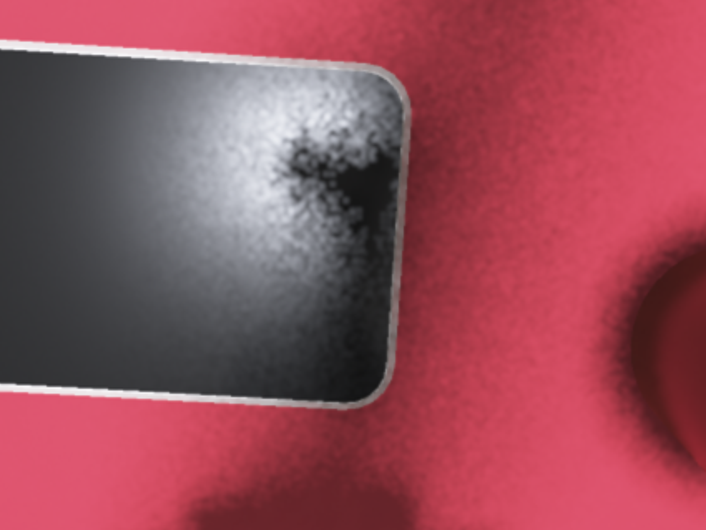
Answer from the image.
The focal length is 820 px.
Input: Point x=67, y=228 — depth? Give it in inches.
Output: 6.8in
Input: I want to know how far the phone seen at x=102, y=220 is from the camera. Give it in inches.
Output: 6.8in
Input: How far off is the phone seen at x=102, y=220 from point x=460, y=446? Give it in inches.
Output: 3.7in
